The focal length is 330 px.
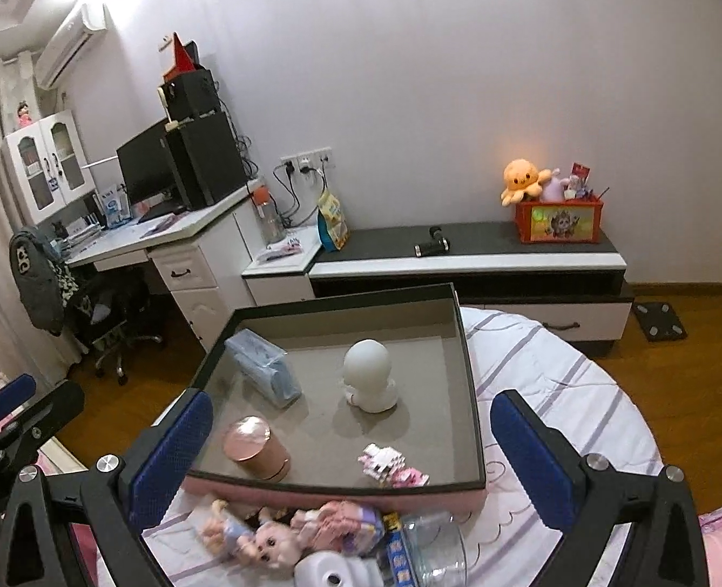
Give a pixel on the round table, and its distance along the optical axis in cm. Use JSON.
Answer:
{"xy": [572, 404], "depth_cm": 25.4}

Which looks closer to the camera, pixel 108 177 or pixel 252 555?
pixel 252 555

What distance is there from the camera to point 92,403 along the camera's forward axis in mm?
1411

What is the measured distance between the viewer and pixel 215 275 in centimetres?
116.4

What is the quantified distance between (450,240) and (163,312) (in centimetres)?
194.7

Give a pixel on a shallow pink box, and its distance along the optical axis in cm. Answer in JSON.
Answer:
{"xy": [335, 492], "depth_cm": 19.6}

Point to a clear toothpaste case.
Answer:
[264,368]

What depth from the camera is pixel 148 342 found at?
1.816m

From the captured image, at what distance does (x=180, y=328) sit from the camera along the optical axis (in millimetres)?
1881

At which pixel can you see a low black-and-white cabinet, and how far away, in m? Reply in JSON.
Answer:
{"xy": [464, 258], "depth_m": 1.093}

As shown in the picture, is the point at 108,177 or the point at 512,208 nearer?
the point at 512,208

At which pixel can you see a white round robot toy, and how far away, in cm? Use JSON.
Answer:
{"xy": [370, 374], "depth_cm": 28.2}

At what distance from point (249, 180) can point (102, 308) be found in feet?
3.543

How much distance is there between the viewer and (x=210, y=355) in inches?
13.74

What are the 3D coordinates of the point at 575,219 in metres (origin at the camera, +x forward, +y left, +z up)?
(0.985, -0.765, 0.264)

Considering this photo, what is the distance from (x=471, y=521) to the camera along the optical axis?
0.199m

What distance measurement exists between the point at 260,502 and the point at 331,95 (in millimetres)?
1349

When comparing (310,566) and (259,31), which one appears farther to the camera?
(259,31)

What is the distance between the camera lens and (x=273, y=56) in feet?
3.615

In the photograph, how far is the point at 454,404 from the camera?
29.3cm

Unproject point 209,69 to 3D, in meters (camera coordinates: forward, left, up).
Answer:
(1.091, 0.644, 0.971)

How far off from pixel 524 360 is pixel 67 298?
1925mm

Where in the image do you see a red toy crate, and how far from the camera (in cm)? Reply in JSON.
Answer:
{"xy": [559, 220], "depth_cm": 100.9}
